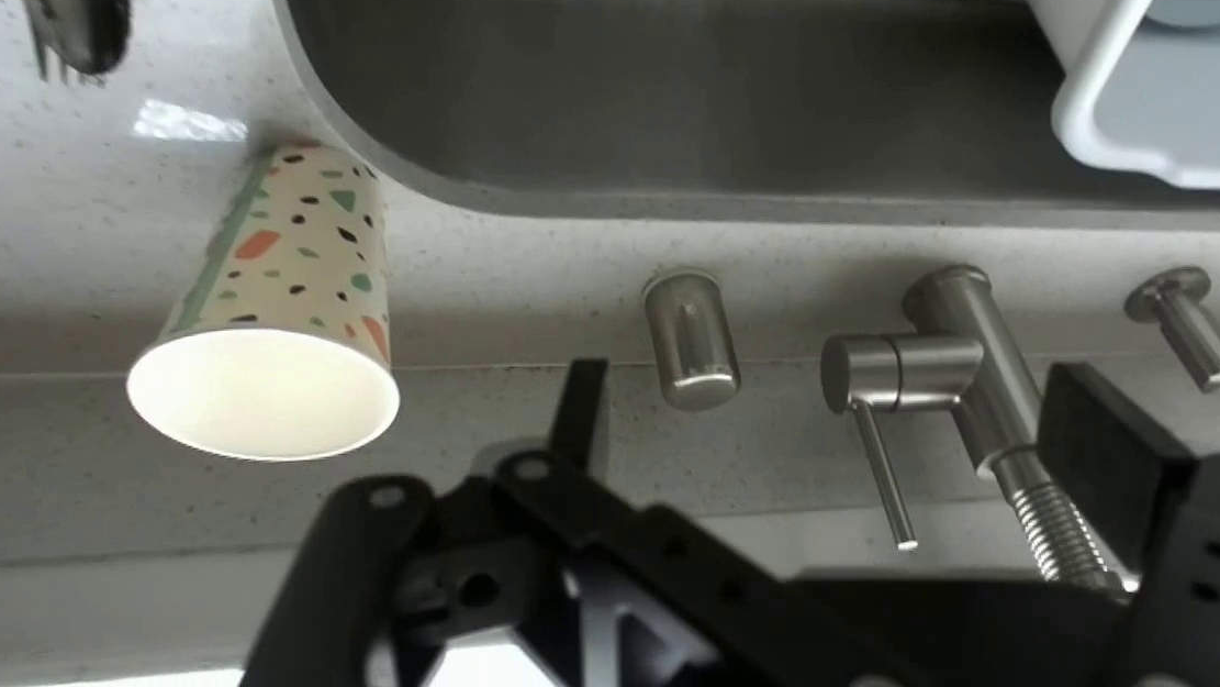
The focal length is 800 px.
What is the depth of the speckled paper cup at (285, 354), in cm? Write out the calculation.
Physical size ≈ 12.0 cm
Edges: (225, 455), (379, 198)
Size in pixels = √((379 - 225)² + (455 - 198)²) = 300 px
Depth = focal length × physical size / size in pixels = 800 × 12.0 / 300 = 32.0 cm
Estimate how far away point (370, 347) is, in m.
0.29
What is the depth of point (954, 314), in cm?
46.2
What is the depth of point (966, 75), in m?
0.56
